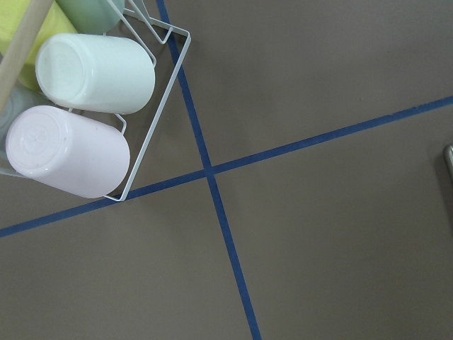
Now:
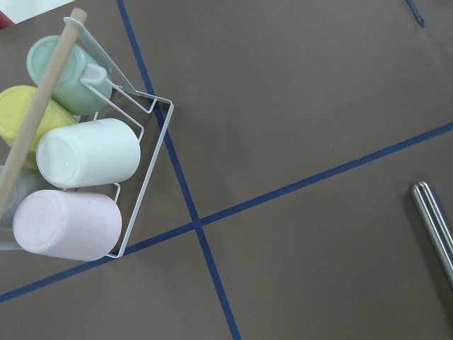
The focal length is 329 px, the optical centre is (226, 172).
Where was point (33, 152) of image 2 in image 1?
[31, 65]
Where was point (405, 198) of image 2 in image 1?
[438, 160]
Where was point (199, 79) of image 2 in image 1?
[221, 11]
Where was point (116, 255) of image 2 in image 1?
[118, 198]
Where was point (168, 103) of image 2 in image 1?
[184, 35]
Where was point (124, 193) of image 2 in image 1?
[130, 132]
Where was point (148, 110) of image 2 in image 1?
[162, 40]
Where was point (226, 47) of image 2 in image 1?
out of view
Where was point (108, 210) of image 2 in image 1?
[115, 142]
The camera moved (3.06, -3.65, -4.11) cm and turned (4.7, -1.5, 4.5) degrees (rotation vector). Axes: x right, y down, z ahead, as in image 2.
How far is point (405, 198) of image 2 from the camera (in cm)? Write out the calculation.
Match in image 1: (438, 160)
Lens distortion: small
With the camera's turn undone = (438, 160) rotated by (-4.7, 1.5, -4.5) degrees = (449, 170)
Disparity in x = 449 − 405 = 44 px
Pixels from centre = 449 − 226 = 223 px
Depth = (focal length × move right − pixels from centre × move ahead) ÷ disparity = (329 × 3.06 − 223 × (-4.11)) ÷ 44 = (1006.74 − (-916.53)) ÷ 44 = 1923.27 ÷ 44 = 43.7 cm
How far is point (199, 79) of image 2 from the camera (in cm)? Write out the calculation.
Match in image 1: (221, 11)
Lens distortion: small
With the camera's turn undone = (221, 11) rotated by (-4.7, 1.5, -4.5) degrees = (219, 44)
Disparity in y = 44 − 79 = -35 px
Pixels from centre = 44 − 172 = -128 px
Depth = (focal length × move down − pixels from centre × move ahead) ÷ disparity = (329 × (-3.65) − (-128) × (-4.11)) ÷ (-35) = (-1200.85 − 526.08) ÷ (-35) = -1726.93 ÷ (-35) = 49.3 cm
